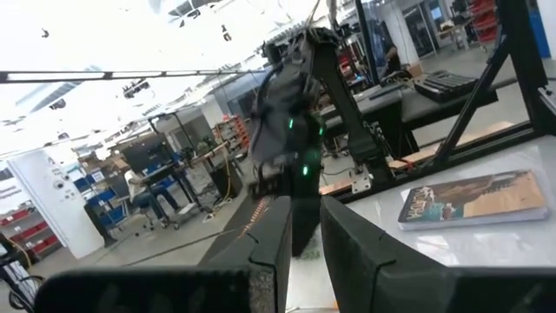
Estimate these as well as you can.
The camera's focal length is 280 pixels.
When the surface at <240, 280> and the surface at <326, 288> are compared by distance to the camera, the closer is the surface at <240, 280>.
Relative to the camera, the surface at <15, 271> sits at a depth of two hundred twenty-nine centimetres.
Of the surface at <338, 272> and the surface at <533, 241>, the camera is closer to the surface at <338, 272>.
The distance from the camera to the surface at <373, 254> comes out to six centimetres.
